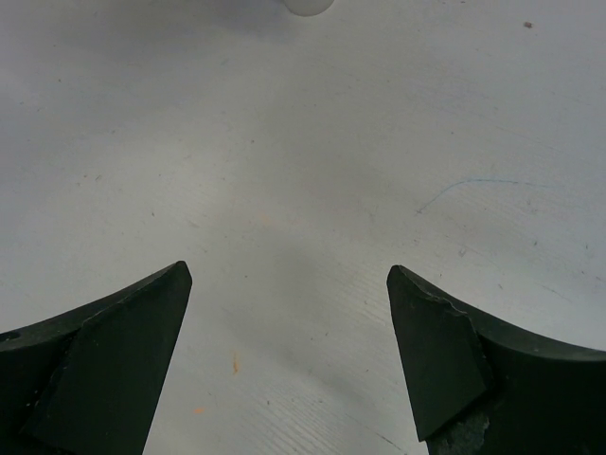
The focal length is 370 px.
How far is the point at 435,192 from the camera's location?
26.4cm

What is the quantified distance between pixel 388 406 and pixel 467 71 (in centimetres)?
25.3

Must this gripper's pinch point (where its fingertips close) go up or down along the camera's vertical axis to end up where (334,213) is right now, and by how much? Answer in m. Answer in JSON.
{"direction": "up", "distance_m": 0.031}

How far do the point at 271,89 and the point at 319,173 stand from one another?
0.091 metres

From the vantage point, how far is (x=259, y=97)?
0.313 m

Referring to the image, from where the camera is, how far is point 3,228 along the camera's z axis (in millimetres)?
318

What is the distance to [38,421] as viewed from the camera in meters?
0.067

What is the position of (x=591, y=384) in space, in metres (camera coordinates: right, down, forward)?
(0.038, 0.020, 0.048)

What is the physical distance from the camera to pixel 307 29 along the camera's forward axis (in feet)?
1.070

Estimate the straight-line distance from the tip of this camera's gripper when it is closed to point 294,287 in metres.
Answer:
0.114

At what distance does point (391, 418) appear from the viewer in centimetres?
22.7

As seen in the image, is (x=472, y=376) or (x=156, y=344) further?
(x=156, y=344)

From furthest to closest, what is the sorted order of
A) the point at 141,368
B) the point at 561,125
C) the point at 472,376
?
1. the point at 561,125
2. the point at 141,368
3. the point at 472,376

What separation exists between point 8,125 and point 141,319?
364 millimetres

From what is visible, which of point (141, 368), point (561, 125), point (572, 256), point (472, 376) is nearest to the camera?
point (472, 376)

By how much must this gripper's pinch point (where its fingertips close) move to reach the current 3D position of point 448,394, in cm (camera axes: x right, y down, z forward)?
(4.2, 2.3, -5.8)

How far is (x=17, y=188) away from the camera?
1.078 feet

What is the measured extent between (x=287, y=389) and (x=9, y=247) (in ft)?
0.865

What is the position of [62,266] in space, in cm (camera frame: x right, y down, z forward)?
(-19.4, 2.7, 29.7)

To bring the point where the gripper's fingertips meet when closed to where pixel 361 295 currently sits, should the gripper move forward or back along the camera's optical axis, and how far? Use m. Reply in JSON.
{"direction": "forward", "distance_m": 0.103}

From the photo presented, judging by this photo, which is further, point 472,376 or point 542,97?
point 542,97

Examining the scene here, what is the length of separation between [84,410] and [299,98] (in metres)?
0.276

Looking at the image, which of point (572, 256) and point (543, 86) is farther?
point (543, 86)

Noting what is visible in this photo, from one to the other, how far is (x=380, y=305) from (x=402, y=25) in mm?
235

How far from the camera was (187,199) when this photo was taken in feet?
0.971

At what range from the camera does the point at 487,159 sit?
0.265 metres

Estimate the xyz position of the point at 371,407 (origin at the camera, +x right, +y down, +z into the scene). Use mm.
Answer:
(43, 109, 231)
